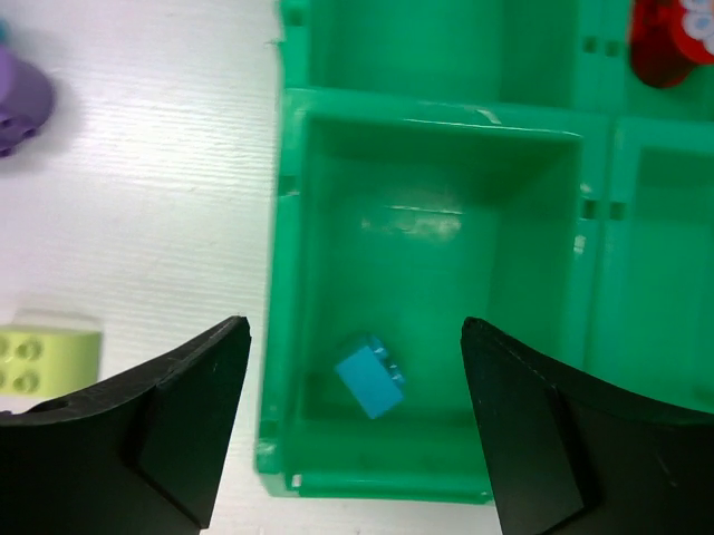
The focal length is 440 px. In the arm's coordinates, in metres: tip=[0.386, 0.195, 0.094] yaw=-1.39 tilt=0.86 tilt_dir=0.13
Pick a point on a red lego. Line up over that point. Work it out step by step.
Red lego: at (669, 45)
Where the gripper would land: (347, 304)
Gap right in the image ~ 0.162 m
Gap up in the image ~ 0.130 m
Image right, in the arm's axes = (cos(yaw), sin(yaw)) = (cos(-1.39), sin(-1.39)) = (0.180, -0.984)
Image up, in the arm's axes = (-sin(yaw), cos(yaw)) = (0.984, 0.180)
Move = gap right * image right + gap up * image up = 0.162 * (0.180, -0.984) + 0.130 * (0.984, 0.180) = (0.157, -0.136) m
New position = tip + move = (0.386, 0.195) + (0.157, -0.136) = (0.543, 0.059) m
Length of the move = sqrt(0.157**2 + (-0.136)**2) = 0.208 m
Lined up already (within 0.02 m)? 0.208 >= 0.02, so no
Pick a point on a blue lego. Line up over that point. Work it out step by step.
Blue lego: at (370, 377)
Where the gripper would land: (347, 304)
Gap right in the image ~ 0.010 m
Gap up in the image ~ -0.031 m
Image right, in the arm's axes = (cos(yaw), sin(yaw)) = (cos(-1.39), sin(-1.39)) = (0.180, -0.984)
Image up, in the arm's axes = (-sin(yaw), cos(yaw)) = (0.984, 0.180)
Move = gap right * image right + gap up * image up = 0.010 * (0.180, -0.984) + (-0.031) * (0.984, 0.180) = (-0.029, -0.015) m
New position = tip + move = (0.386, 0.195) + (-0.029, -0.015) = (0.357, 0.180) m
Length of the move = sqrt((-0.029)**2 + (-0.015)**2) = 0.033 m
Lined up already (within 0.02 m)? 0.033 >= 0.02, so no
